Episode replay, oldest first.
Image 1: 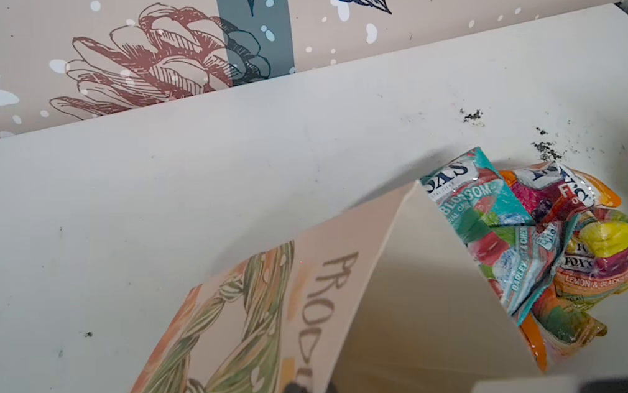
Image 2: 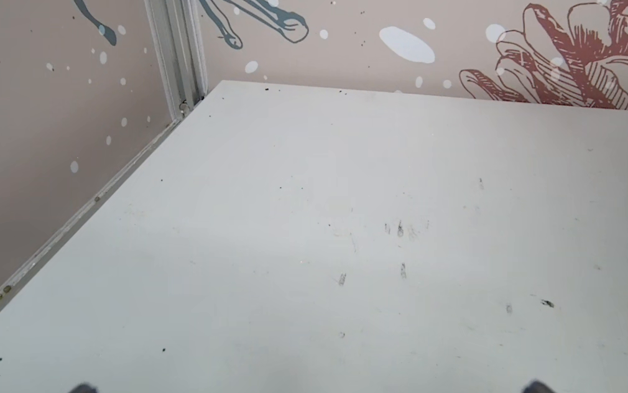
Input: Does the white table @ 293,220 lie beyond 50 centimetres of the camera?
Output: No
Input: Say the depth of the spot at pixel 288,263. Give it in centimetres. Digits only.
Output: 28.6
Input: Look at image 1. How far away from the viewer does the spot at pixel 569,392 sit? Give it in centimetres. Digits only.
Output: 6.9
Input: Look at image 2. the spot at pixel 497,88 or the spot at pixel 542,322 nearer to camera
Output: spot at pixel 542,322
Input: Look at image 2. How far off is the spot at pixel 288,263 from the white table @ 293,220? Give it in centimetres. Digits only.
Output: 4.2
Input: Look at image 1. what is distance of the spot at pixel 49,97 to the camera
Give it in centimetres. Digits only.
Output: 49.1
